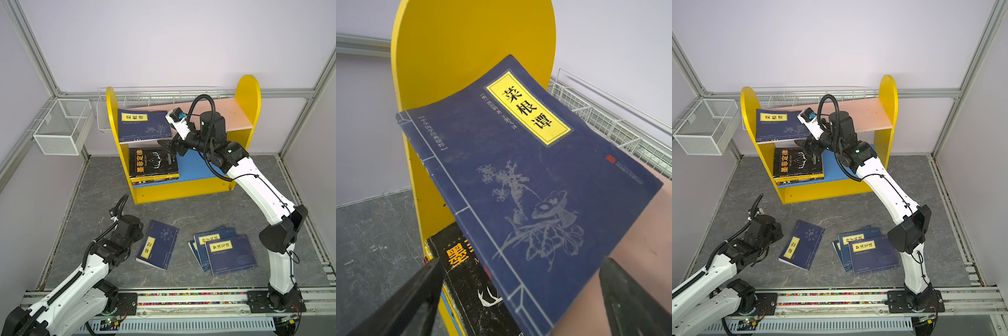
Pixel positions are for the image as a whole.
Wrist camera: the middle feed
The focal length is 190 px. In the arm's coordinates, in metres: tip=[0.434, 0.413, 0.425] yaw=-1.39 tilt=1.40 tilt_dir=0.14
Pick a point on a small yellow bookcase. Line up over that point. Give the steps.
Small yellow bookcase: pixel (473, 44)
Where the gripper would land: (517, 270)
Gap right in the image: about -0.057 m
Gap up in the image: about 0.159 m
Image right, in the arm's axes = (cos(yaw), sin(yaw)) = (cos(-1.39), sin(-1.39)) = (0.180, -0.984)
Image up, in the arm's axes = (-sin(yaw), cos(yaw)) = (0.984, 0.180)
Move = gap right * image right + gap up * image up = -0.057 * (0.180, -0.984) + 0.159 * (0.984, 0.180) = (0.146, 0.085) m
Goal = tip + move = (0.434, 0.413) + (0.146, 0.085) = (0.580, 0.498) m
Length of the move = sqrt(0.146^2 + 0.085^2) = 0.169 m
Already lined up (within 0.02 m)? 0.169 >= 0.02, so no
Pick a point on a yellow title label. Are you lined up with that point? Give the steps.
Yellow title label: pixel (528, 108)
Where the gripper would land: (517, 270)
Gap right in the image: about 0.004 m
Gap up in the image: about 0.126 m
Image right, in the arm's axes = (cos(yaw), sin(yaw)) = (cos(-1.39), sin(-1.39)) = (0.180, -0.984)
Image up, in the arm's axes = (-sin(yaw), cos(yaw)) = (0.984, 0.180)
Move = gap right * image right + gap up * image up = 0.004 * (0.180, -0.984) + 0.126 * (0.984, 0.180) = (0.125, 0.019) m
Goal = tip + move = (0.434, 0.413) + (0.125, 0.019) = (0.559, 0.432) m
Length of the move = sqrt(0.125^2 + 0.019^2) = 0.126 m
Lined up (within 0.02 m)? 0.126 >= 0.02, so no
